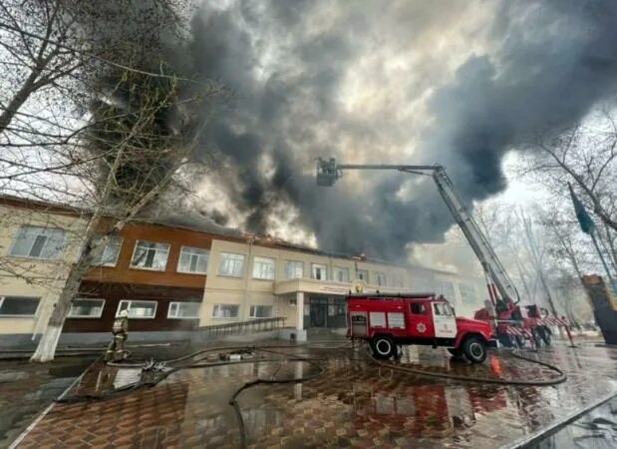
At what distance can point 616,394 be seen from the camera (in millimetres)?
5949

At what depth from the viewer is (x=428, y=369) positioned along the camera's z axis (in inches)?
337

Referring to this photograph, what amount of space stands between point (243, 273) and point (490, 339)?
1580 cm

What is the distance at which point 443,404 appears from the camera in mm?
5250

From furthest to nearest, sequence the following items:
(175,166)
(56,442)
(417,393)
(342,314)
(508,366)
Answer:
(342,314)
(175,166)
(508,366)
(417,393)
(56,442)

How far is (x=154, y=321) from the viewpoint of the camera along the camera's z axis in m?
16.2

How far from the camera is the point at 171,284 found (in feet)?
56.5

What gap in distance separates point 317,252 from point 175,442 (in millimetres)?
19959

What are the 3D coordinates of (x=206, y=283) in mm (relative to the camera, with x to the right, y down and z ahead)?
(-7410, 4323, 18234)

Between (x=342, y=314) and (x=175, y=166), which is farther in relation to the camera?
(x=342, y=314)

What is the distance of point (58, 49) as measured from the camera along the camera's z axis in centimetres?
509

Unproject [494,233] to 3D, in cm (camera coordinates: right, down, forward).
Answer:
(2099, 107, 2817)

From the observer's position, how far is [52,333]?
9.97m

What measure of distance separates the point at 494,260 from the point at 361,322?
8241 mm

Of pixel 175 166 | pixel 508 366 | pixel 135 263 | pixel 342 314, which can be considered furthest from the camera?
pixel 342 314

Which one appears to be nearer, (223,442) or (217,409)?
(223,442)

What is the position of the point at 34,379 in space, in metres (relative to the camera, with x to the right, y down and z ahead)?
(-7.80, 4.41, 7.12)

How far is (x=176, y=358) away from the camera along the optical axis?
10.3 meters

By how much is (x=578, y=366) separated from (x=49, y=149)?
1608 cm

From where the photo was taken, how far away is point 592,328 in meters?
28.9

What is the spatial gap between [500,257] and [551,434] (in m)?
32.2

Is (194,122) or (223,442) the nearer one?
(223,442)

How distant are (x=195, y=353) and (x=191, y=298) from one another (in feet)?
25.9
